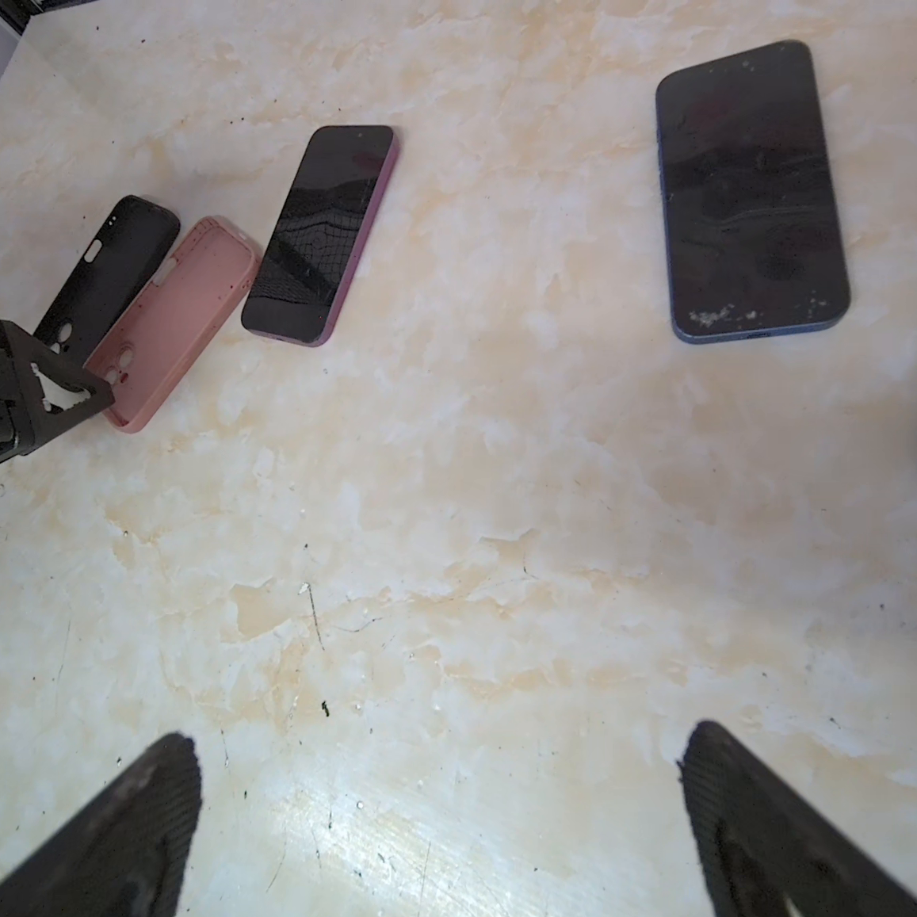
Prompt: If you want to line up with the blue-edged phone at (753, 196), is it a left or a right move? Reply in plain English.
Response: The lateral correction needed for the blue-edged phone at (753, 196) is to the right.

Prompt: To center the gripper's aim on the purple-edged phone at (317, 238), which vertical direction in the camera picture? Reply in plain English.
Response: To face the purple-edged phone at (317, 238) head-on, the arm should shift in its camera frame up.

Prompt: How far does the purple-edged phone at (317, 238) sit to either side of the jaws in m? Reply in plain English.
Response: The lateral move that lines the hand up with the purple-edged phone at (317, 238) is 0.073 m left.

Prompt: need the TCP aimed at the blue-edged phone at (753, 196), camera frame up or down? Reply in plain English.
Response: In the wrist camera image, pointing straight at the blue-edged phone at (753, 196) requires the gripper to move up.

